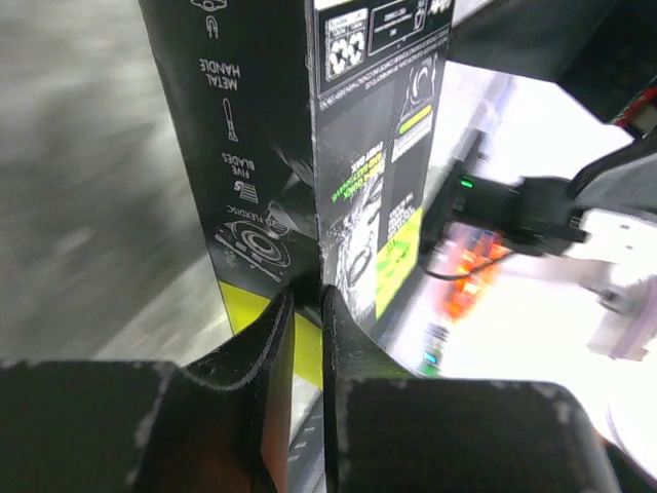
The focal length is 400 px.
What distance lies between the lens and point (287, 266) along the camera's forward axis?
135mm

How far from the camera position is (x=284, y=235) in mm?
127

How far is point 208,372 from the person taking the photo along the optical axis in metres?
0.074

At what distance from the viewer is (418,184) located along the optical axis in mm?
184

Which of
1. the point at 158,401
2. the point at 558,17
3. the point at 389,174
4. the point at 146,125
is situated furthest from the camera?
the point at 558,17

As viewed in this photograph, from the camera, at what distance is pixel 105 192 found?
0.112 m

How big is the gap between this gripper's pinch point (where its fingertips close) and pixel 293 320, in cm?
4.3

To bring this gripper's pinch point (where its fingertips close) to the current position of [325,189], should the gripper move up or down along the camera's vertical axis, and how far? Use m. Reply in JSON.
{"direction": "up", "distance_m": 0.035}

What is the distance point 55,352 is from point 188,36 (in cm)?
9.5

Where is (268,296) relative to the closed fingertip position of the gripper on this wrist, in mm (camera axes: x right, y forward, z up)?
(-16, 2, 0)

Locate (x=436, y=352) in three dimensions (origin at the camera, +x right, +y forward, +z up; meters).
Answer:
(0.273, 0.996, -0.257)

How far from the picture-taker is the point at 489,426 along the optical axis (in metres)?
0.031

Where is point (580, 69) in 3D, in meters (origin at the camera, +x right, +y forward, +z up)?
(0.123, 0.192, 0.087)

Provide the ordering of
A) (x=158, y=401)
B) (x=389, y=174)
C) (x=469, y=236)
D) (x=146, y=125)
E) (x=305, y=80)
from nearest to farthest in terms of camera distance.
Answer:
(x=158, y=401)
(x=305, y=80)
(x=146, y=125)
(x=389, y=174)
(x=469, y=236)

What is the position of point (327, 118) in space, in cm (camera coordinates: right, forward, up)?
(0.0, 10.3, 3.3)

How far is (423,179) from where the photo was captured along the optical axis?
18.7 cm

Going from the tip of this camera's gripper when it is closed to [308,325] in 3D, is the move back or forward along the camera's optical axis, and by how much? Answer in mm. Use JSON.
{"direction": "back", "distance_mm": 45}

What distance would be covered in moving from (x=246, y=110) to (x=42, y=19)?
0.152 ft

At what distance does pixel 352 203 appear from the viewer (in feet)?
0.436

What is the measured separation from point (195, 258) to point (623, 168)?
14.3 cm

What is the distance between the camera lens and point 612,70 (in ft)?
0.591

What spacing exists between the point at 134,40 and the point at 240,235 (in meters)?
0.063

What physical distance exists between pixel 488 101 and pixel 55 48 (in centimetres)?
56.5

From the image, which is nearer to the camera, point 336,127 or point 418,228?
point 336,127

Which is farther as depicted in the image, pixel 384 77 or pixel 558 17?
pixel 558 17

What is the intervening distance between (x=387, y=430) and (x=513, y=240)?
1.594ft

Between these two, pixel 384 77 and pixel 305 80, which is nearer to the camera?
pixel 305 80
